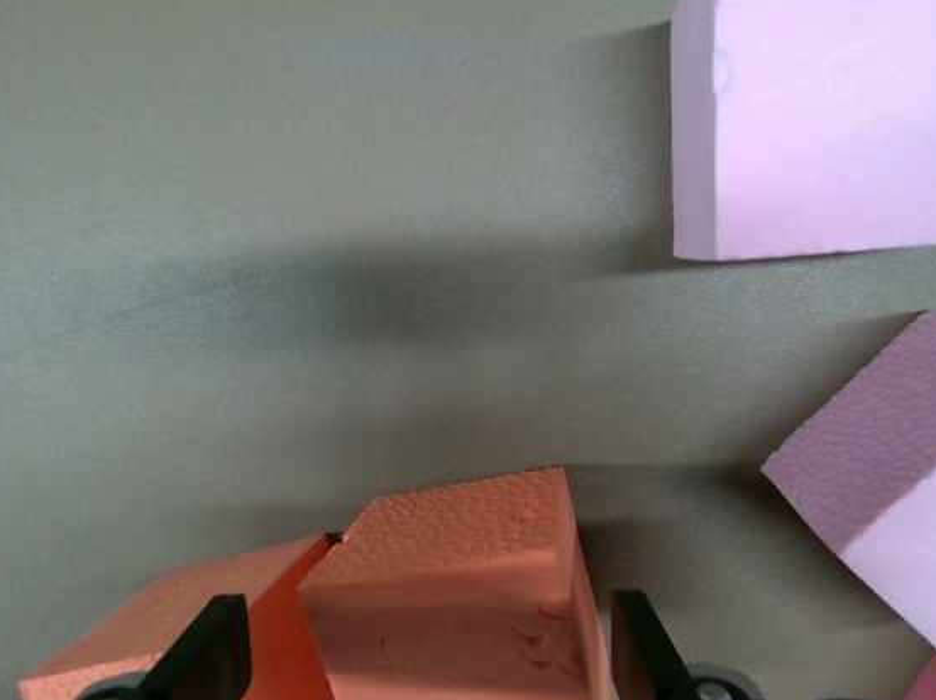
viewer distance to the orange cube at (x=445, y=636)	142 mm
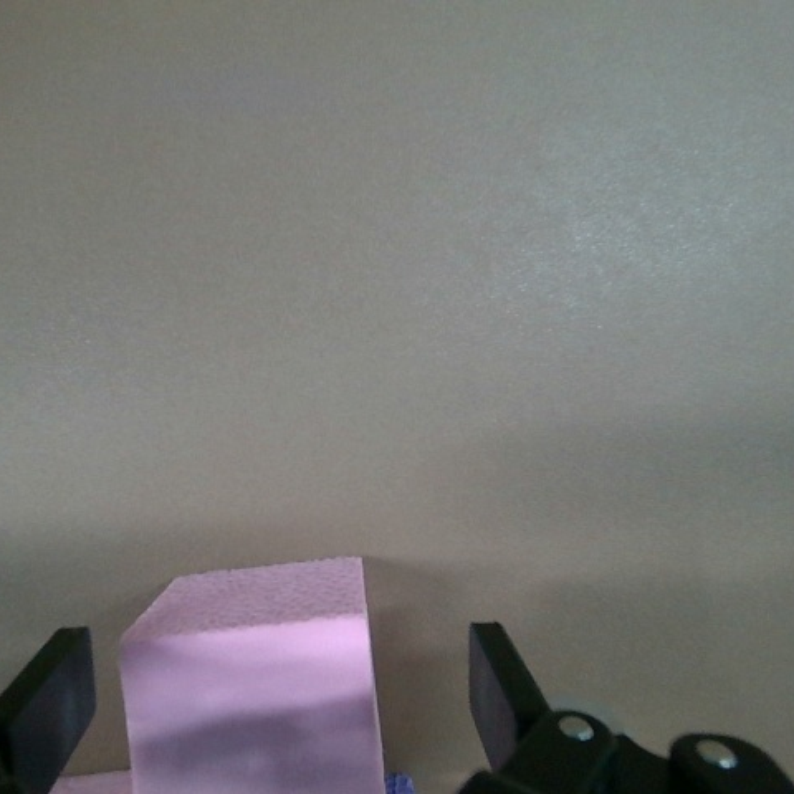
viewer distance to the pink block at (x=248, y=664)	146 mm
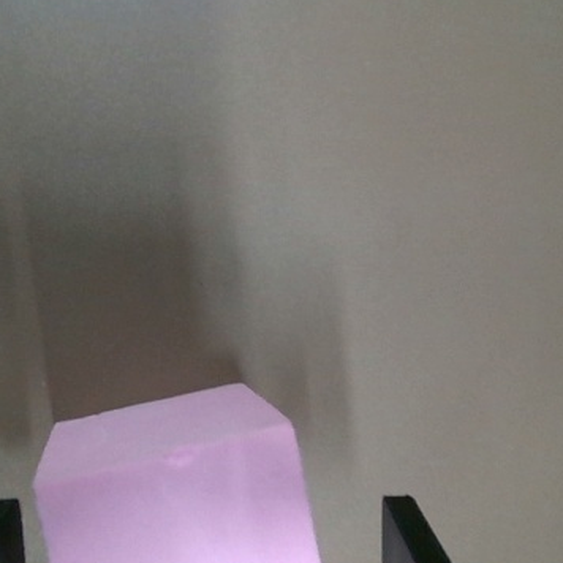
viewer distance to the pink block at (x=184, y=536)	139 mm
